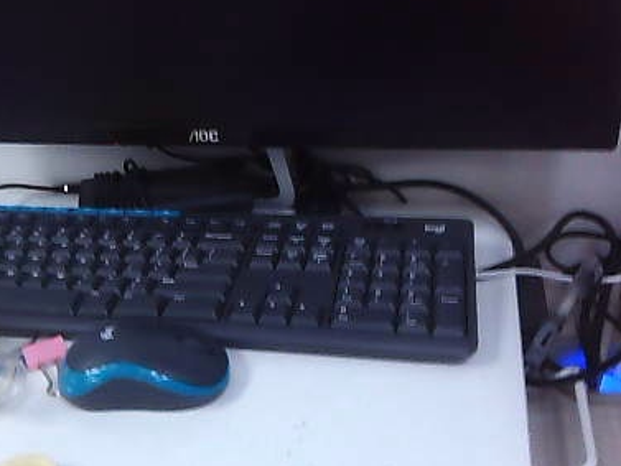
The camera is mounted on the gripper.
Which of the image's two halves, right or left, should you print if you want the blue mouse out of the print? right
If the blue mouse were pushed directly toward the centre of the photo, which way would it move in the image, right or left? right
